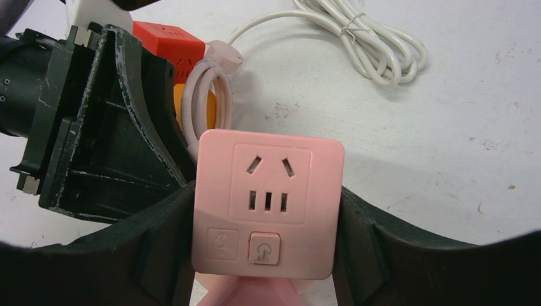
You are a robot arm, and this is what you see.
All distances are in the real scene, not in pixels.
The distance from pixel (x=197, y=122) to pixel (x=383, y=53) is 17.5 centimeters.
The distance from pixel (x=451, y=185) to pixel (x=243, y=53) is 26.0 centimeters.
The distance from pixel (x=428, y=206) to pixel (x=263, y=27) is 27.1 centimeters.
